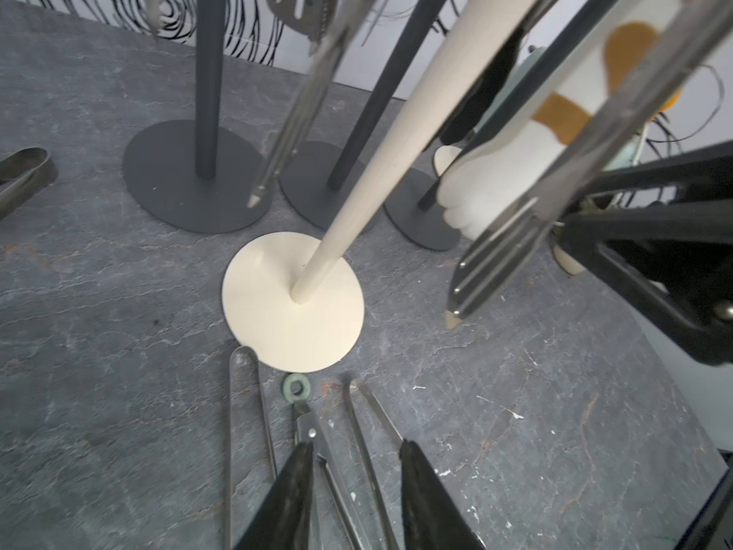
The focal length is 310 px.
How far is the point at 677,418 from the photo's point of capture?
0.512 m

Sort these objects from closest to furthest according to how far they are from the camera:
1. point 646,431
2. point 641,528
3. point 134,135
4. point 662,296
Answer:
point 662,296, point 134,135, point 641,528, point 646,431

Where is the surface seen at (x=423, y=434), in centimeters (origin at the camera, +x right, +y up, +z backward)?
(5.4, -14.4, -29.8)

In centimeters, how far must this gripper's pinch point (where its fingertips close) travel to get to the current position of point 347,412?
19.0

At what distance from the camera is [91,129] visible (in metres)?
0.282

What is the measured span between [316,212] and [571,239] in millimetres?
271

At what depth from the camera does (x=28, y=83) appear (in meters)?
0.275

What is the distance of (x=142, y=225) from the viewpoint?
0.868ft

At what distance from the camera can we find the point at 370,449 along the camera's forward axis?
26.8 centimetres

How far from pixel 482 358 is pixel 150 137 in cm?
42.8

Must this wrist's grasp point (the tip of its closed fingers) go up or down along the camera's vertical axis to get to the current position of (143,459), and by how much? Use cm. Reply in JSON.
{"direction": "down", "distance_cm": 6.4}

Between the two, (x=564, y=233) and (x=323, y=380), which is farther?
(x=323, y=380)

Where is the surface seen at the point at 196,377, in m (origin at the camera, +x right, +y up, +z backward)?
(-0.132, -0.075, -0.232)

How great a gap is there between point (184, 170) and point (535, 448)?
1.544 ft

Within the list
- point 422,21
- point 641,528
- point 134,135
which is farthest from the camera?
point 641,528

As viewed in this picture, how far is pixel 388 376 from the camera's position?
309 millimetres

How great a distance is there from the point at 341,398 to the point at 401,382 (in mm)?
68

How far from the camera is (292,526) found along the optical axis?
0.066 m

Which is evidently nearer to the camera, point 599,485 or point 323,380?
point 323,380

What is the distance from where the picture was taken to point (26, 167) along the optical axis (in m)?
0.235

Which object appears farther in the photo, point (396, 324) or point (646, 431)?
point (646, 431)

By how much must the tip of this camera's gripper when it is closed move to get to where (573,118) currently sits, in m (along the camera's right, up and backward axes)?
(0.080, 0.106, -0.023)

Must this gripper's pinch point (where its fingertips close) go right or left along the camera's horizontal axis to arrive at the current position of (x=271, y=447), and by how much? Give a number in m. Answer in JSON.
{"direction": "left", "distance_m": 0.068}

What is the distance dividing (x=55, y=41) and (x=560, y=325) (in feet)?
2.323

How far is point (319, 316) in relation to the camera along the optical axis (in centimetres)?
30.0

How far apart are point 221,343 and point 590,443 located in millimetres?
451

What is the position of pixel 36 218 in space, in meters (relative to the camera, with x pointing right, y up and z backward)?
(-0.259, 0.042, -0.230)
